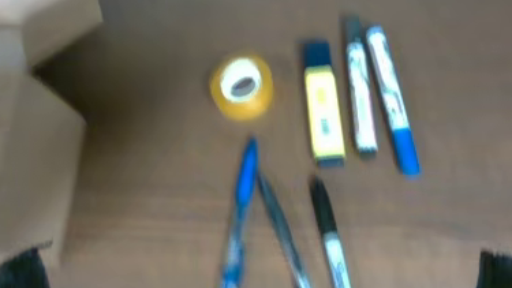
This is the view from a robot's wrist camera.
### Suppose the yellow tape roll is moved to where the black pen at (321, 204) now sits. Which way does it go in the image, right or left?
Right.

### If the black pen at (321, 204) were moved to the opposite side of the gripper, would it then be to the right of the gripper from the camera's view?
No.

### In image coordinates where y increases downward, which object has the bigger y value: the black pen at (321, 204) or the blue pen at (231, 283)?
The blue pen.

